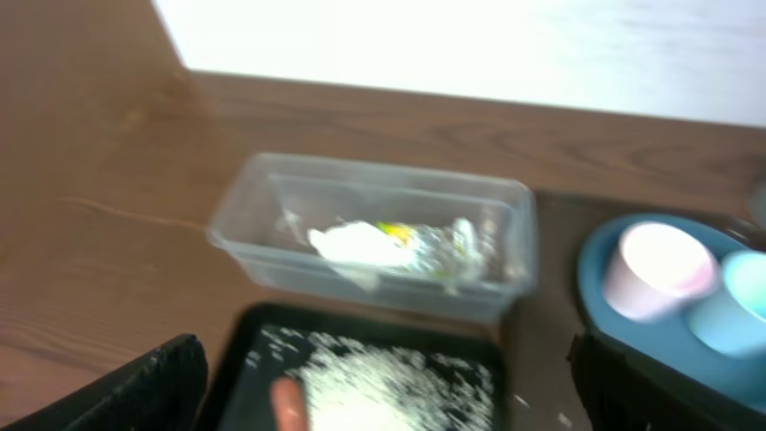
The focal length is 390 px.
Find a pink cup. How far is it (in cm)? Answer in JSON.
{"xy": [663, 268], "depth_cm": 37.2}
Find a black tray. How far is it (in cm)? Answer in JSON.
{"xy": [237, 406], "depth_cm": 37.5}
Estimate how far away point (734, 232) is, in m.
0.464
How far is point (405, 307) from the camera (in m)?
0.423
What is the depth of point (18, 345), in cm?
42.9
